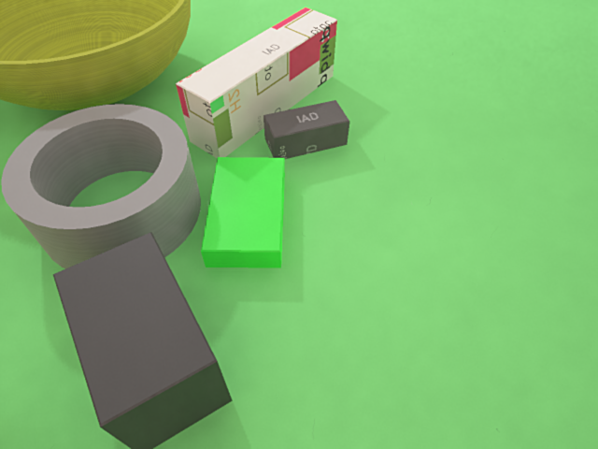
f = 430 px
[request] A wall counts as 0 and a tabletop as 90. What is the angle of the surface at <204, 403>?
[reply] 0 deg
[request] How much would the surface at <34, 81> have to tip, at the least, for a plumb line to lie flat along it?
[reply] 10 deg
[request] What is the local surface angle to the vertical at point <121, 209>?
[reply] 90 deg
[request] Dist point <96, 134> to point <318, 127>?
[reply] 15.2 cm
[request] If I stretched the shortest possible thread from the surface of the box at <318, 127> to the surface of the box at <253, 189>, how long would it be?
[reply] 1.4 cm
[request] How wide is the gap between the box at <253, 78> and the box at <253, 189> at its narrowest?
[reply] 1.5 cm
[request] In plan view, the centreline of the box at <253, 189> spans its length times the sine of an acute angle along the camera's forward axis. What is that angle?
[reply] 90 deg
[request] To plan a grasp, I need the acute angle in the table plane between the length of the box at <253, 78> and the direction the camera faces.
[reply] 38 deg
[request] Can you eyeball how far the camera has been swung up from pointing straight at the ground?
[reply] 38 deg
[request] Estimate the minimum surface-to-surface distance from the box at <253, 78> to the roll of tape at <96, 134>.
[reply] 2.3 cm
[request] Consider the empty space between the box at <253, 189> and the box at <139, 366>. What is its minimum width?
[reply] 2.1 cm
